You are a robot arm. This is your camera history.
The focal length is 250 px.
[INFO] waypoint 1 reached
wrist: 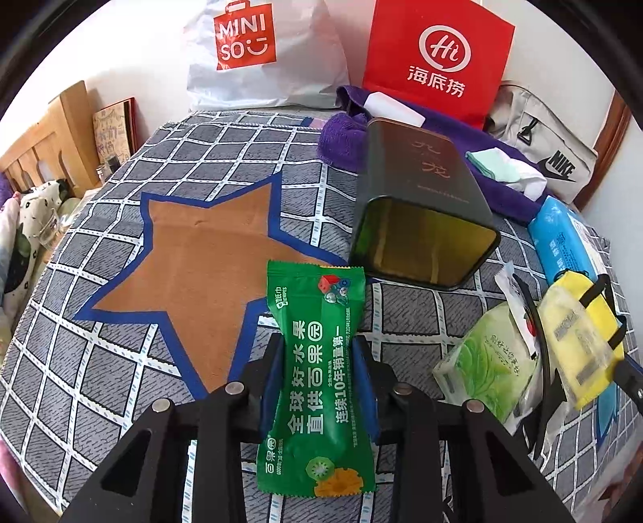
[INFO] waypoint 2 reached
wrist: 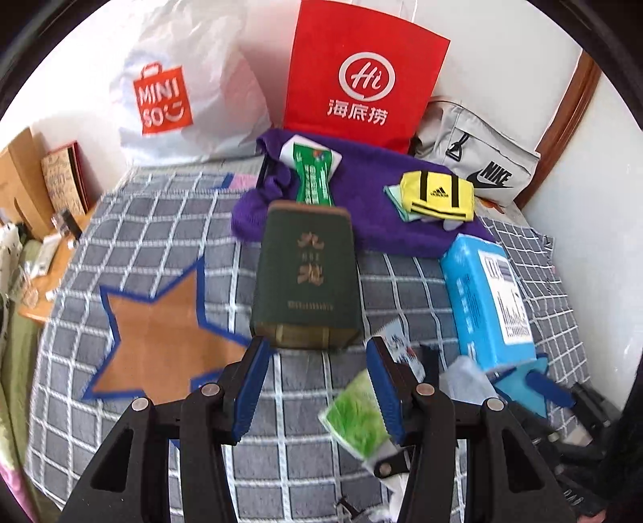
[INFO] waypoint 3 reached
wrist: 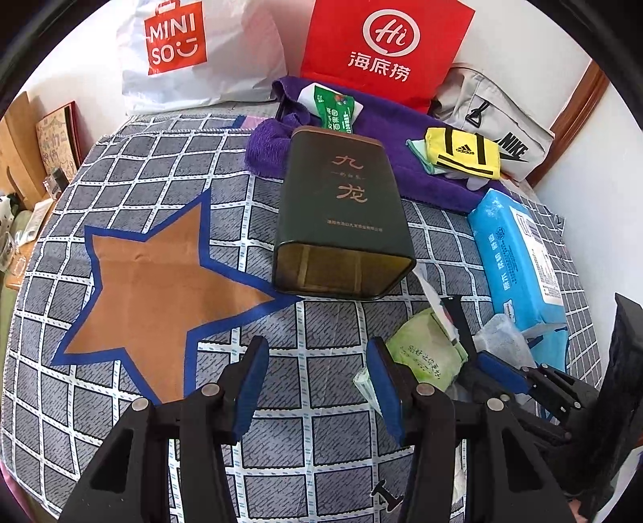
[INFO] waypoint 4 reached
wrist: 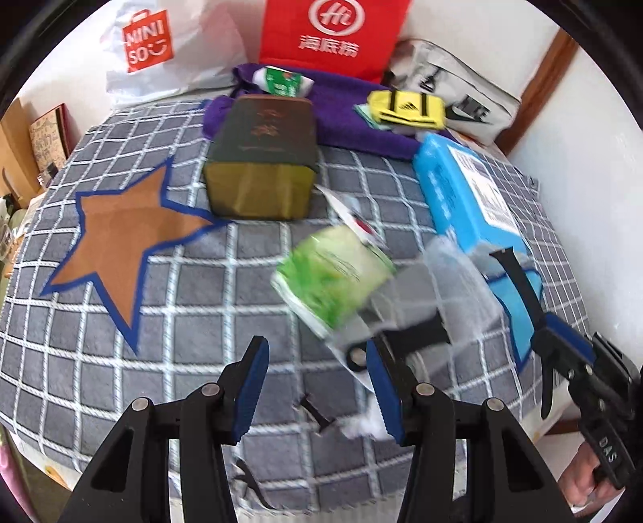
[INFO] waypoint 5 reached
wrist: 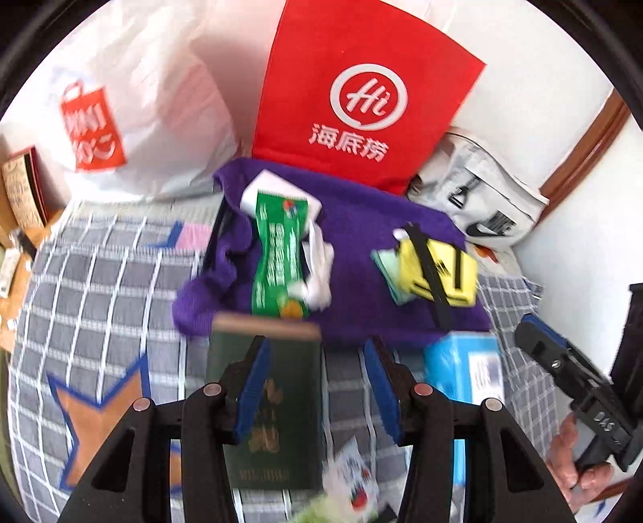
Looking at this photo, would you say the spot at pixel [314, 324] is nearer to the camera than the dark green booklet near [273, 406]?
no
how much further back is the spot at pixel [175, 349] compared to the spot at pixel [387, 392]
about 0.104 m
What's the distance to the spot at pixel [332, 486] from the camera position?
about 0.165 m
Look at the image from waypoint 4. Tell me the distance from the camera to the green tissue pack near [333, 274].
about 0.162 m
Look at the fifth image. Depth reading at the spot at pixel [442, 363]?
about 0.222 m
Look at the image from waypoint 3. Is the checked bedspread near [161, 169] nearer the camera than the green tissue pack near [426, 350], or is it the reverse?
the green tissue pack
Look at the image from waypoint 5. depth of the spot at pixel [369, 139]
about 0.259 m
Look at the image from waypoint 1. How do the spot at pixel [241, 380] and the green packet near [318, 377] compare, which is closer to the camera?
the spot at pixel [241, 380]
